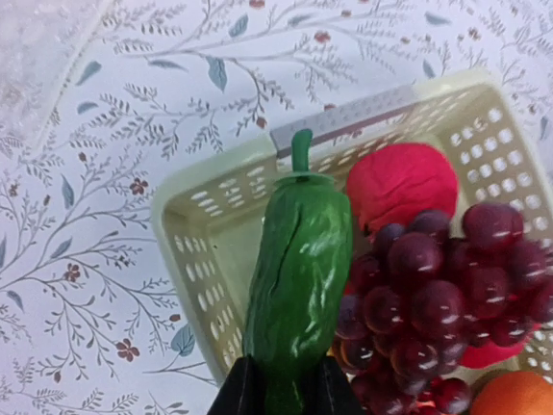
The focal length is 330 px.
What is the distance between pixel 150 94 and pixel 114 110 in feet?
0.11

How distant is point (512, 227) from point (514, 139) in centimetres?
9.5

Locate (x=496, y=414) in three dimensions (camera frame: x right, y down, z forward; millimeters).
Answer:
(144, 137, 152)

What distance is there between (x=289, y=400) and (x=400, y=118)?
0.522 feet

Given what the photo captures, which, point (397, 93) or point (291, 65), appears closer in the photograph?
point (397, 93)

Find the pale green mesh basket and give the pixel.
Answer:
[202, 203]

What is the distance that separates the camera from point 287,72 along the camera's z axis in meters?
0.26

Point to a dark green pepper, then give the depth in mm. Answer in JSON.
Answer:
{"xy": [297, 267], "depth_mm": 82}

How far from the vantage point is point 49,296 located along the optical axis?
22.3cm

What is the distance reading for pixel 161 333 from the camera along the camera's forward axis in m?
0.22

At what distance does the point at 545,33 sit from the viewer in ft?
0.91

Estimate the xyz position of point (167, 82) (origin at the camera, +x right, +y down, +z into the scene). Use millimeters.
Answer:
(-93, -106, 256)

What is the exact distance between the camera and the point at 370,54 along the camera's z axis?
0.26 meters

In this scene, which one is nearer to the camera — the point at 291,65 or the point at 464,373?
the point at 464,373

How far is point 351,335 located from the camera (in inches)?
5.75

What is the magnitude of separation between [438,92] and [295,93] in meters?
0.12

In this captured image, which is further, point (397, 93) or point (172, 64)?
point (172, 64)

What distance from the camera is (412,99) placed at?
162 millimetres

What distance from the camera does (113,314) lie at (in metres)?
0.22
